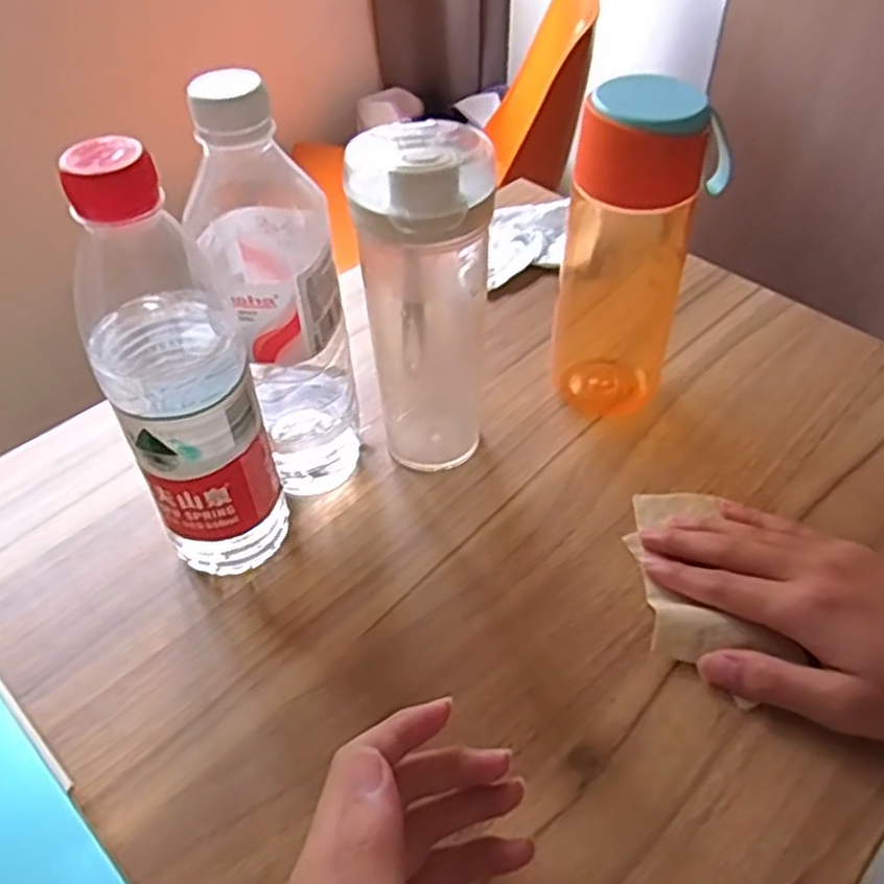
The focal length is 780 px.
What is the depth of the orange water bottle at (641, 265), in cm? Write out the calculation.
Opposite edges: (668, 76), (613, 415)
Physical size ≈ 19.8 cm
Size in pixels = sqrt((668 - 613)^2 + (415 - 76)^2) = 343 px
Distance = focal length * physical size / size in pixels = 780 * 19.8 / 343 = 45.0 cm
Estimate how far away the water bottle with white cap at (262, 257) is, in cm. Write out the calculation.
Opposite edges: (199, 73), (351, 476)
Physical size ≈ 21.7 cm
Size in pixels = sqrt((351 - 199)^2 + (476 - 73)^2) = 431 px
Distance = focal length * physical size / size in pixels = 780 * 21.7 / 431 = 39.3 cm
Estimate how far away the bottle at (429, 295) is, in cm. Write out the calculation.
Opposite edges: (418, 121), (418, 471)
Physical size ≈ 18.8 cm
Size in pixels = 471 - 121 = 350 px
Distance = focal length * physical size / size in pixels = 780 * 18.8 / 350 = 41.9 cm
